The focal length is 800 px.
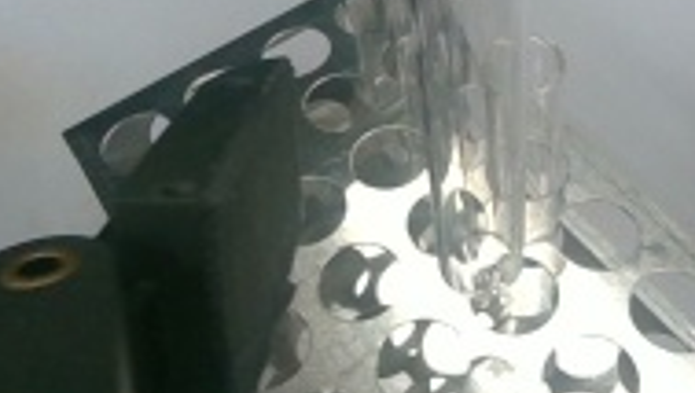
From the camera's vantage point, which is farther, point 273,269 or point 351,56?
point 351,56

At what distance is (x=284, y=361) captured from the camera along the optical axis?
0.17 m

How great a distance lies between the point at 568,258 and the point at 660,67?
14.9 centimetres

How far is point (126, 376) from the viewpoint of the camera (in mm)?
66

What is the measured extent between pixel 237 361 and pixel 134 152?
0.429 ft

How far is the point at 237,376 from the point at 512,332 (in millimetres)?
87

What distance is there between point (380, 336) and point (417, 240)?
23mm

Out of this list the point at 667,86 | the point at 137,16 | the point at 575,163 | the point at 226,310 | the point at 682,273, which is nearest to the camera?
the point at 226,310

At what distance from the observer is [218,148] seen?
8.6 cm

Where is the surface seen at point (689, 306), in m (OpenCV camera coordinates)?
(0.069, 0.022, 0.155)

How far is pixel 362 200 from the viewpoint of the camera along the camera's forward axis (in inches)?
7.27

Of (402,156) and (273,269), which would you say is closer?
(273,269)

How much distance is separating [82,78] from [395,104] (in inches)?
6.91

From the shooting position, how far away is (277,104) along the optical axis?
101mm

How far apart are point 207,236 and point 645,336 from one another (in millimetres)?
107

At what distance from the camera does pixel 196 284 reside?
80mm

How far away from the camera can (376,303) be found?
0.17m

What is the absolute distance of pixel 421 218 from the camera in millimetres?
179

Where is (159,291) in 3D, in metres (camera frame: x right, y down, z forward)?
(-0.018, 0.009, 0.081)

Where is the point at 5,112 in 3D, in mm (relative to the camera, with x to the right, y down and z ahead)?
(-131, -34, 325)

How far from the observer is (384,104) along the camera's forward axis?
0.20 metres

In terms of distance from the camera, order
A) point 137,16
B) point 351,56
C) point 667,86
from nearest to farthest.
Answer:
point 351,56 → point 667,86 → point 137,16

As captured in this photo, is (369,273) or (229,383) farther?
(369,273)
